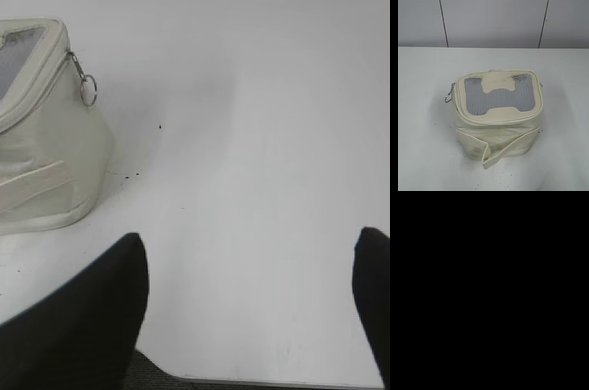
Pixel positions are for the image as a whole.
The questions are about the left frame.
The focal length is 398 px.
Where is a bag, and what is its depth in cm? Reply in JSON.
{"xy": [34, 138], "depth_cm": 30.7}
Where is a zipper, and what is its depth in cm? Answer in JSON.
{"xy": [42, 92], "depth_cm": 31.3}
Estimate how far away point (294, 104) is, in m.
0.47
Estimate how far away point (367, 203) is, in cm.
37.8
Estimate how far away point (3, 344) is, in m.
0.07
